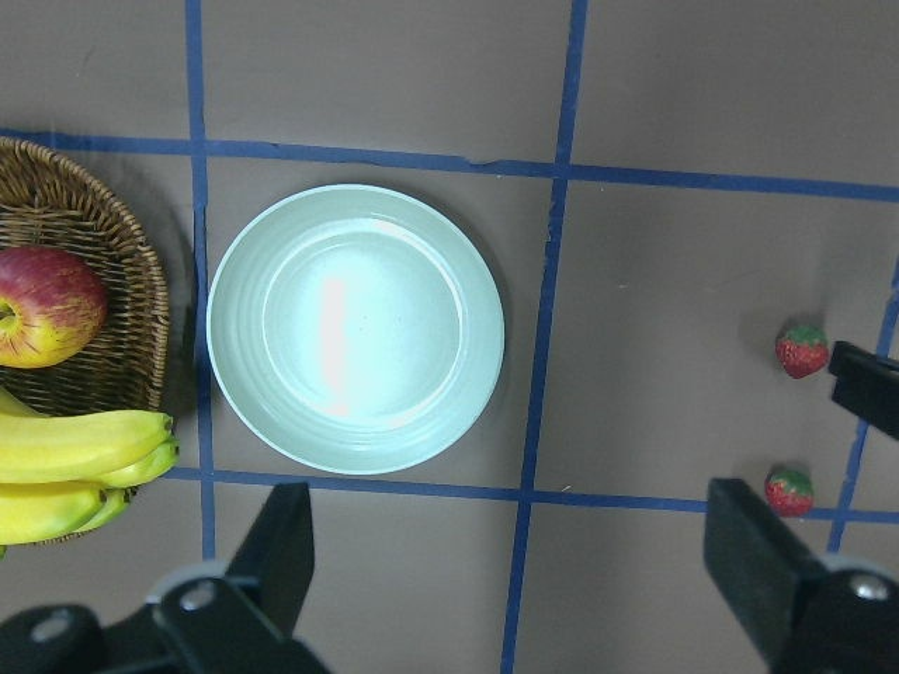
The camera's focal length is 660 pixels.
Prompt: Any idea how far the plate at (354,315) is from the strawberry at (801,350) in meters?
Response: 0.299 m

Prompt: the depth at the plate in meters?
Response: 0.449 m

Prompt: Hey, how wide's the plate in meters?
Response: 0.196 m

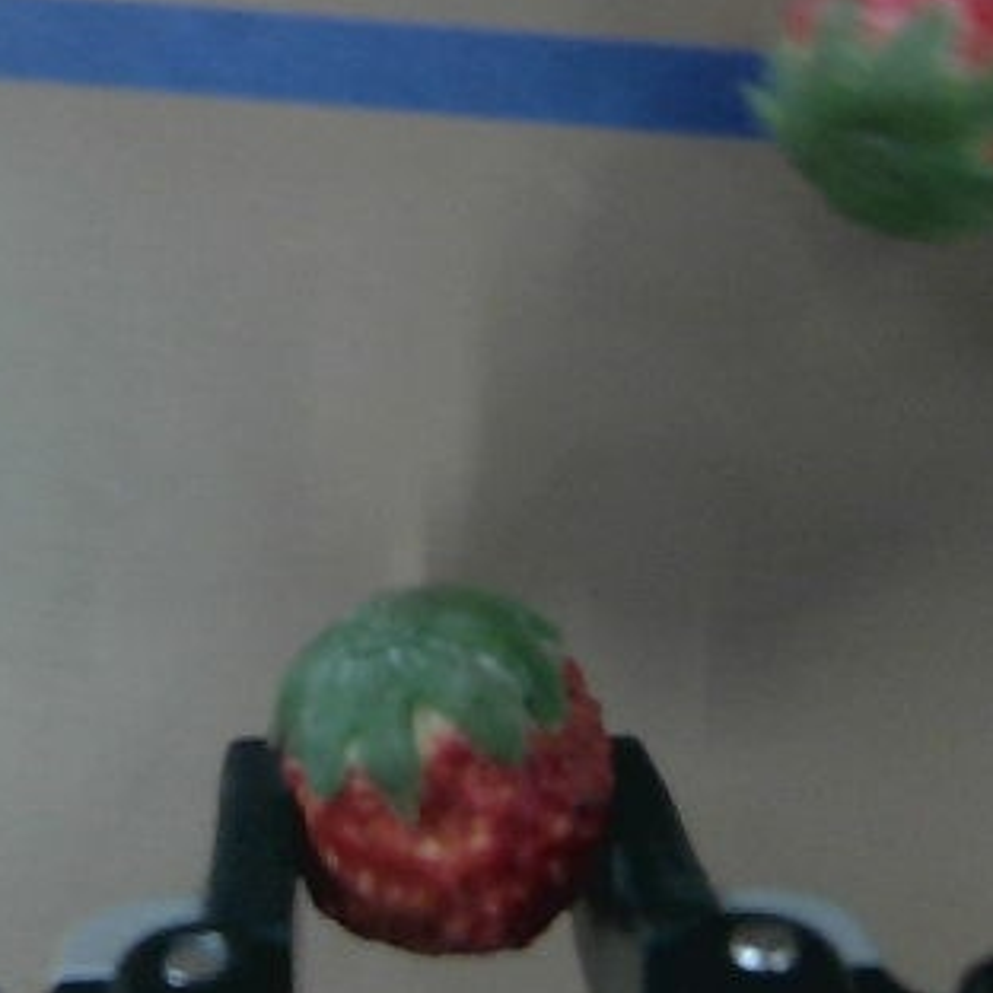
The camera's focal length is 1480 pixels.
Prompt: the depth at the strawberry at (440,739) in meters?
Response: 0.124 m

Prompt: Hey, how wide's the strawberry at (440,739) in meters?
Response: 0.029 m

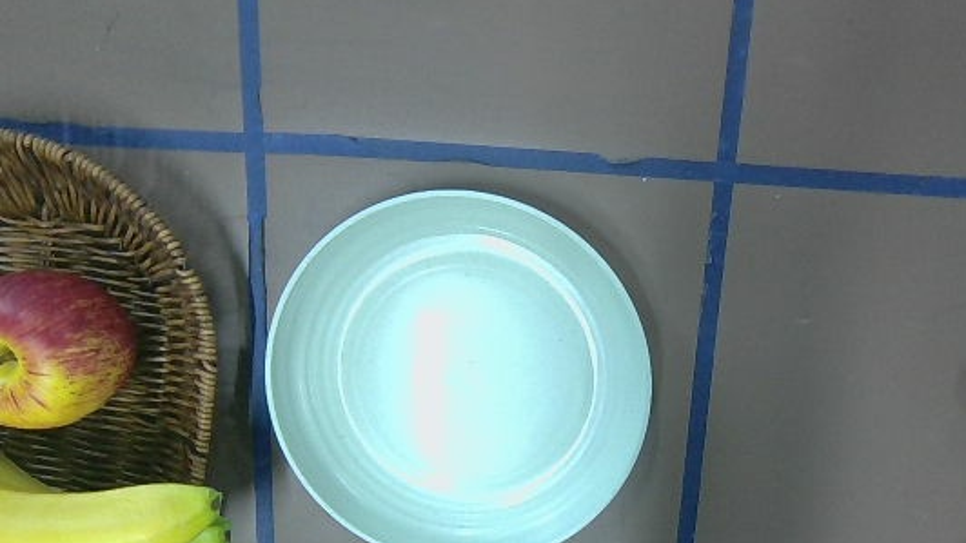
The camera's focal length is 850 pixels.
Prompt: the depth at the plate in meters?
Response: 0.447 m

